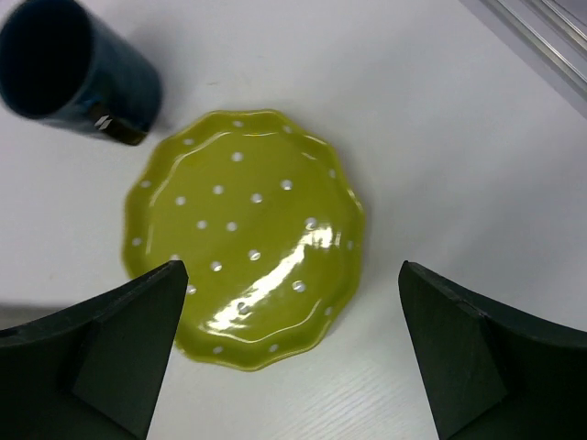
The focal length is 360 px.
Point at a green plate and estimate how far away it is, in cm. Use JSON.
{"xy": [243, 196], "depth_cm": 28.5}
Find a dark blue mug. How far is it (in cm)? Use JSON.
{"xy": [71, 75], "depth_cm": 29.9}
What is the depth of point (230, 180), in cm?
28.9
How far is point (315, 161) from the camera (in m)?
0.27
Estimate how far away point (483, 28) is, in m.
0.26
